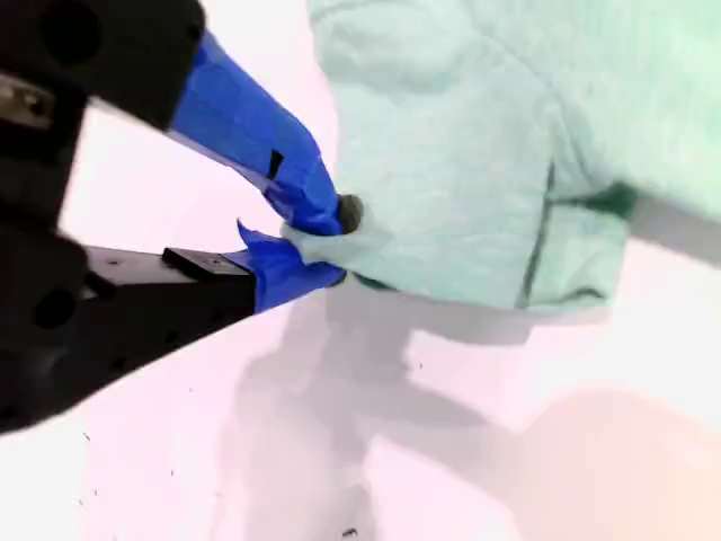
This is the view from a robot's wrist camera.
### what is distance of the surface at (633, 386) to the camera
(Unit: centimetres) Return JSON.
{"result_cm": 12}

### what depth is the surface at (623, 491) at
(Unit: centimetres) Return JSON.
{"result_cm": 11}

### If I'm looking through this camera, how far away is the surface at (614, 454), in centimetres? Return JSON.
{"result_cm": 11}

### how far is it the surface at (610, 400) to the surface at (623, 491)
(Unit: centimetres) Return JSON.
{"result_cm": 2}

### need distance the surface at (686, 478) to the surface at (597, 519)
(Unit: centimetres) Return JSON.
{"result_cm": 2}

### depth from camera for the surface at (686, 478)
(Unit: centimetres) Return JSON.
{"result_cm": 10}

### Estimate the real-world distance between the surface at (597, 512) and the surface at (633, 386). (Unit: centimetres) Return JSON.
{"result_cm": 3}

